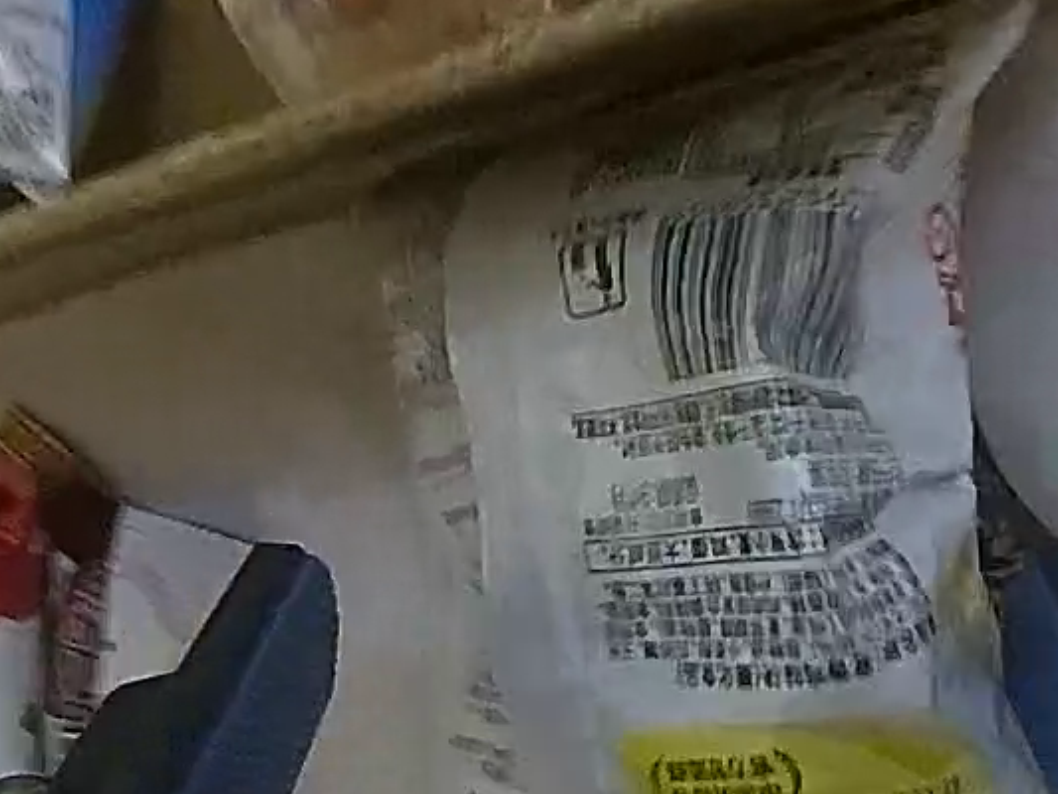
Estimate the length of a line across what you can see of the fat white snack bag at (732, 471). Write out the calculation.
True size ≈ 5.0 cm
Edges: (477, 488), (969, 456)
Size in pixels = √((969 - 477)² + (488 - 456)²) = 493 px
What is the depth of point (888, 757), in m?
0.101
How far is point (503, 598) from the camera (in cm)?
12.2
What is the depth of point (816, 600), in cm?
10.0
